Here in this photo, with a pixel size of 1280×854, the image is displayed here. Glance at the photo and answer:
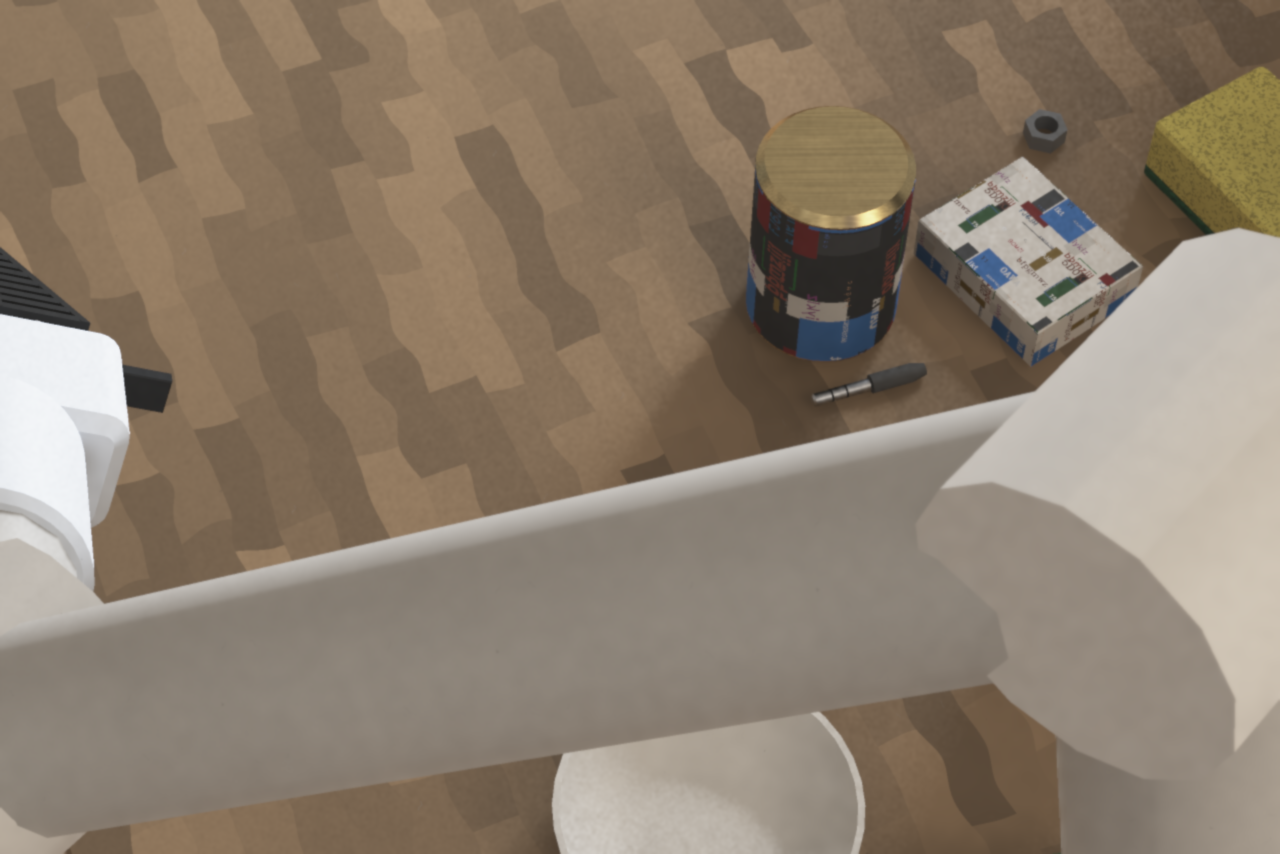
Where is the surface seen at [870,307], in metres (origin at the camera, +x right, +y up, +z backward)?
(0.109, 0.057, -1.267)

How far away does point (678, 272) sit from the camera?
52.31 inches

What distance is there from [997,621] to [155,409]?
0.45 m

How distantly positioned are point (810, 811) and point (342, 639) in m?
0.57

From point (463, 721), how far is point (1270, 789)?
174mm

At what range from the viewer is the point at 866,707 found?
1.19 m

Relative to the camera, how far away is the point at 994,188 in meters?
1.33

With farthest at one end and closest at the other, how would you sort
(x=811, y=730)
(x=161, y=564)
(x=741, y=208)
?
(x=741, y=208) > (x=161, y=564) > (x=811, y=730)

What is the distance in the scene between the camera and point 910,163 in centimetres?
122.8

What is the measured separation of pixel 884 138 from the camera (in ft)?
4.05

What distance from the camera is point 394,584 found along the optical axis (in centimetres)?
60.1

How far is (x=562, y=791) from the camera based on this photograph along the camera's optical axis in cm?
113.0

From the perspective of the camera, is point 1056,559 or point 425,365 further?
point 425,365

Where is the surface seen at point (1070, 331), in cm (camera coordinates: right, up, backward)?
(20.9, 4.6, -129.8)

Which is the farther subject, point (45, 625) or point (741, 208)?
point (741, 208)

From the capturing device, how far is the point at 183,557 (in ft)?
4.04

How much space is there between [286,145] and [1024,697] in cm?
90.3
